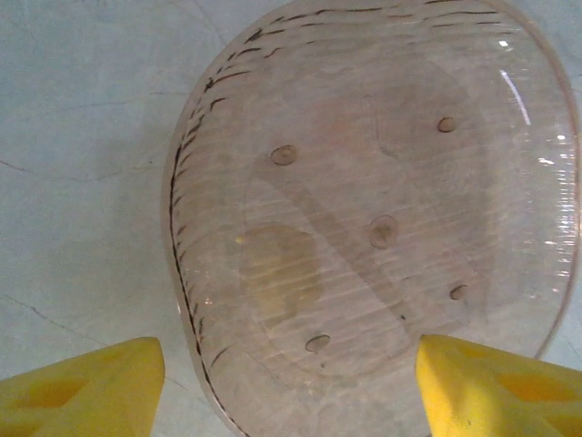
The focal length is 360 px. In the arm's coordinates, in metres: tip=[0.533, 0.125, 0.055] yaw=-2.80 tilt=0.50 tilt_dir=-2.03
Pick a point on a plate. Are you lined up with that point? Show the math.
Plate: at (364, 209)
Going straight down, the gripper lands at: (258, 317)
Offset right in the picture ~ 0.039 m
Offset up in the picture ~ 0.035 m
Picture right, in the arm's axes = (cos(yaw), sin(yaw)) = (cos(-2.80), sin(-2.80)) = (-0.942, -0.335)
Picture up, in the arm's axes = (-sin(yaw), cos(yaw)) = (0.335, -0.942)
Move = offset right * picture right + offset up * picture up = 0.039 * (-0.942, -0.335) + 0.035 * (0.335, -0.942) = (-0.025, -0.046) m
New position = tip + move = (0.533, 0.125) + (-0.025, -0.046) = (0.508, 0.079) m
Distance to move = sqrt((-0.025)**2 + (-0.046)**2) = 0.052 m
Lined up (within 0.02 m)? 0.052 >= 0.02, so no
